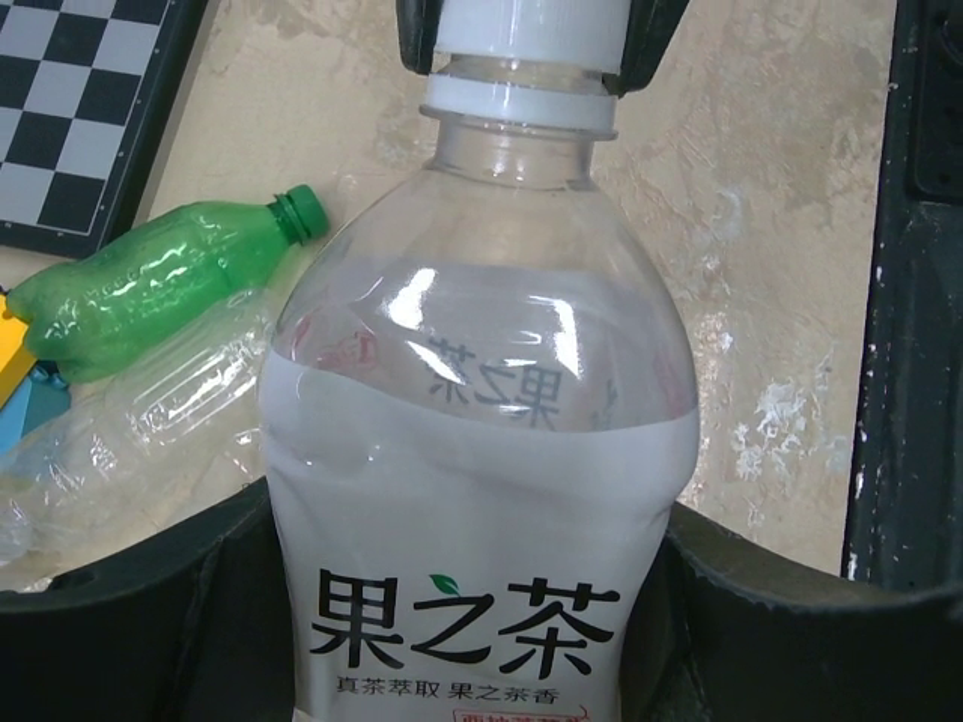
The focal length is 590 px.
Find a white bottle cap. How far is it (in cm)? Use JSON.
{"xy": [577, 33], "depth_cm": 8.0}
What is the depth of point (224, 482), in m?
0.286
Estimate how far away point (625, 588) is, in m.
0.086
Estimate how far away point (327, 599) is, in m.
0.092
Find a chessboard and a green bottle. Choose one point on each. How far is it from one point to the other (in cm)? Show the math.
Chessboard: pixel (92, 68), depth ≈ 36.3 cm
Green bottle: pixel (95, 312), depth ≈ 29.1 cm
Difference in the image plane ≈ 16.7 cm
Depth difference = 36.3 - 29.1 = 7.2 cm
Total distance = √(difference in the image plane² + depth difference²) = √(16.7² + 7.2²) = 18.2 cm
